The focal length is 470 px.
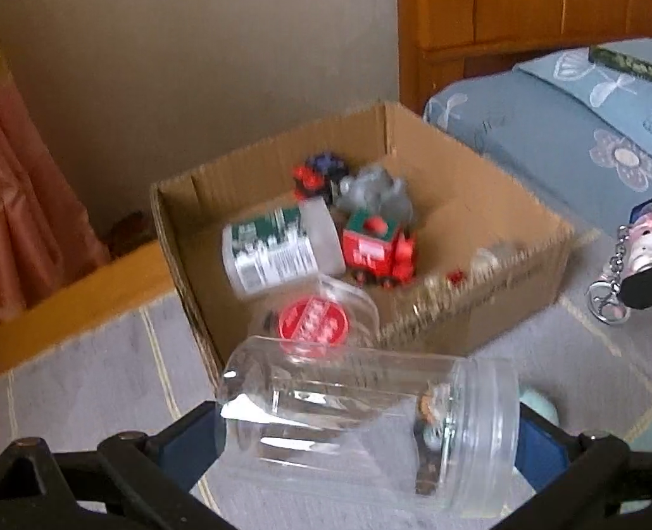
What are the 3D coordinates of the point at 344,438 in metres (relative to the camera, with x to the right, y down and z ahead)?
(0.004, 0.043, 0.113)

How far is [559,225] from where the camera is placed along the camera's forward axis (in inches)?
11.75

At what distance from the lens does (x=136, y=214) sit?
95.7cm

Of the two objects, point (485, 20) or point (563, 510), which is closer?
point (563, 510)

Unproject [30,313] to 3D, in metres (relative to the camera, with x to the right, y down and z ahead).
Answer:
(-0.296, 0.042, 0.402)

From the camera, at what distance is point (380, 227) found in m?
0.33

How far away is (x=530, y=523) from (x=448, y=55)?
86.8cm

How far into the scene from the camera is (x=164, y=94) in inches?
32.95

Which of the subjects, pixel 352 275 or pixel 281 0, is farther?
pixel 281 0

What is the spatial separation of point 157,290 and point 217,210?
0.09 meters

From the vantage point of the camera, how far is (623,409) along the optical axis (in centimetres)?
26.7

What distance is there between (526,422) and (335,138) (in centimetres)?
37.7

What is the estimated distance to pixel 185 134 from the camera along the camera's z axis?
0.91 meters

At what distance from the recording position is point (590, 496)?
6.3cm

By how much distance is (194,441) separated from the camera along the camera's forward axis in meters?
0.11

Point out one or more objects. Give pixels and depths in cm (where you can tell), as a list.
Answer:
- red-lidded clear tub (313, 320)
- cardboard box (504, 201): 34.8 cm
- grey toy (376, 190): 37.2 cm
- clear plastic jar (363, 415)
- green label (276, 250): 32.6 cm
- blue flowered pillow (623, 123): 67.0 cm

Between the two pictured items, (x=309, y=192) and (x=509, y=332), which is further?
(x=309, y=192)

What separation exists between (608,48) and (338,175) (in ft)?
2.43
